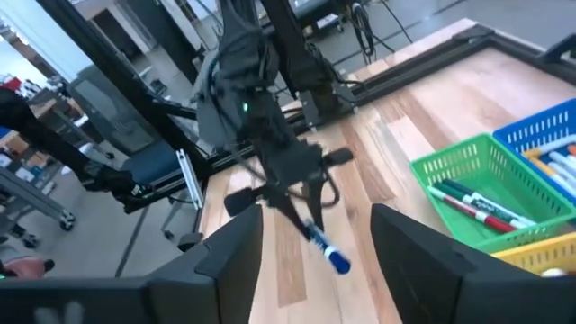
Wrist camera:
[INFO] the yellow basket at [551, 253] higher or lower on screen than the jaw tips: lower
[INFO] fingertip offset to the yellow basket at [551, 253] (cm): 24.3 to the right / 12.4 down / 13.6 forward
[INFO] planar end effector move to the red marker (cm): 23.3 to the right / 13.4 down
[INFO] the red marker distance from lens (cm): 36.1
